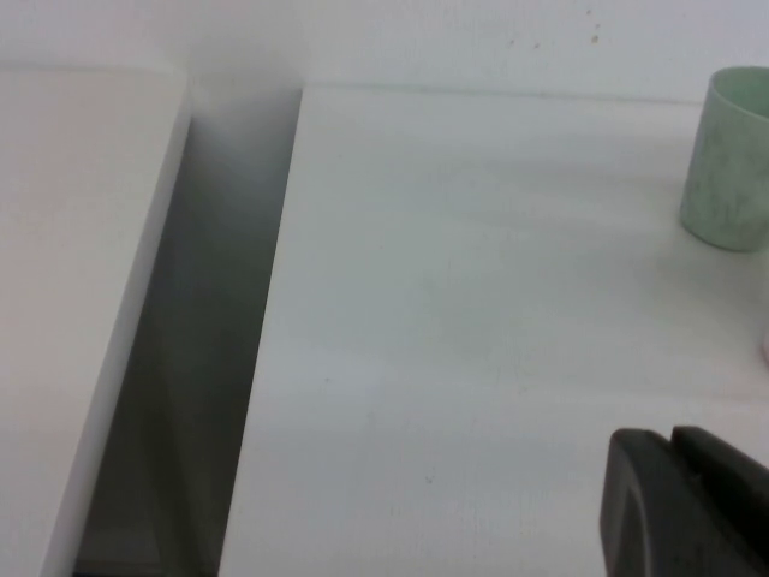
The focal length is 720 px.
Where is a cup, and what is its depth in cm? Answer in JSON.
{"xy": [725, 207], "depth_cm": 41.5}
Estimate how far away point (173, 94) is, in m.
0.551
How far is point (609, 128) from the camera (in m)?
0.551
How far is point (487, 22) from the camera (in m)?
0.551
